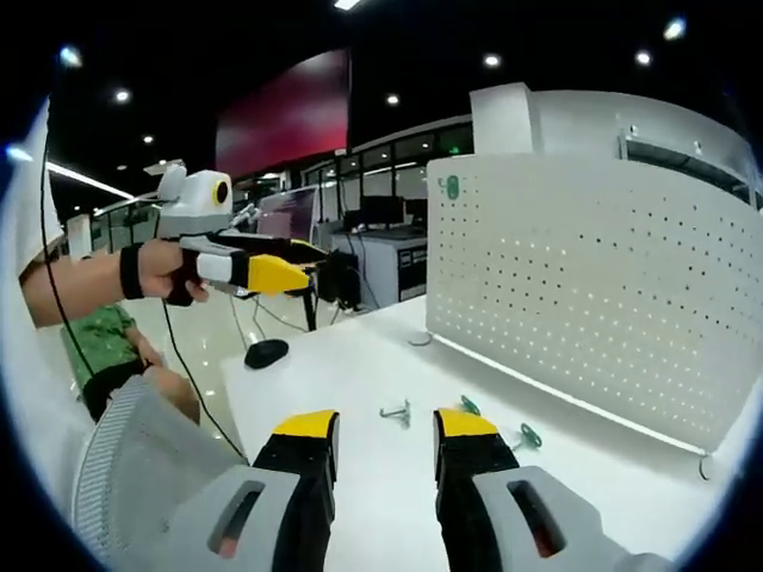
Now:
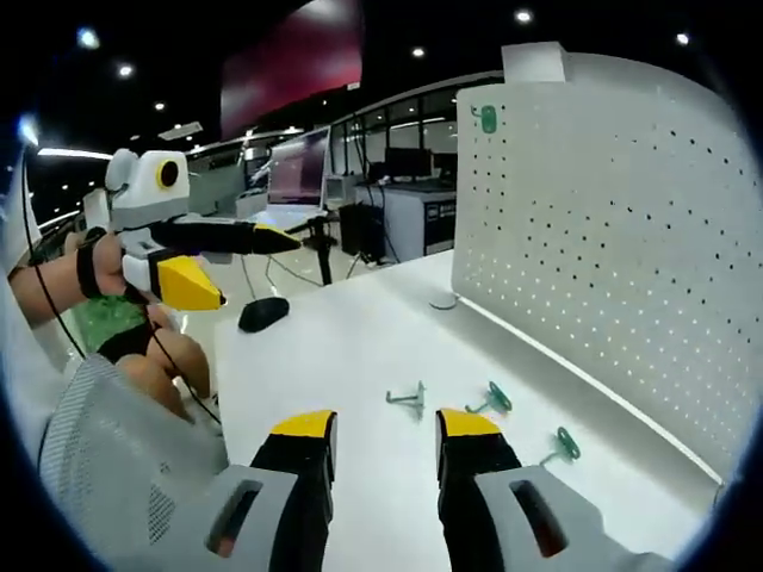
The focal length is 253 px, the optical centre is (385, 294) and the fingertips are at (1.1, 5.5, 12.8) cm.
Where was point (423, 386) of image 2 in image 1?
[409, 402]
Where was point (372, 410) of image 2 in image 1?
[367, 424]
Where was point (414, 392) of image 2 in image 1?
[402, 407]
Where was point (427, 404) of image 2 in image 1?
[413, 416]
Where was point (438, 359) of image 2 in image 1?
[417, 383]
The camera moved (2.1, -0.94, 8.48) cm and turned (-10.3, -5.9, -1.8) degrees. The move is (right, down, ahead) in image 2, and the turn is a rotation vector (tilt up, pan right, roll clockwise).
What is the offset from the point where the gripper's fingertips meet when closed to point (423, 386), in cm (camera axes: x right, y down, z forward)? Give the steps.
Same point in image 1: (409, 402)
Lens distortion: too large to triangulate
Estimated depth: about 27.3 cm
Right of the camera: about 4.4 cm
Down from the camera: about 10.6 cm
Offset = (right, down, depth) - fingertips = (4.4, 10.6, 27.3) - (1.1, 5.5, 12.8) = (3.3, 5.1, 14.5) cm
Between the fingers? no
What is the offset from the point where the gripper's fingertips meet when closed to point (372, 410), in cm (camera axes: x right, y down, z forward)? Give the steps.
Same point in image 1: (367, 424)
Lens distortion: too large to triangulate
Estimated depth: about 25.8 cm
Right of the camera: about -1.4 cm
Down from the camera: about 12.9 cm
Offset = (right, down, depth) - fingertips = (-1.4, 12.9, 25.8) - (1.1, 5.5, 12.8) = (-2.5, 7.4, 13.0) cm
Between the fingers? no
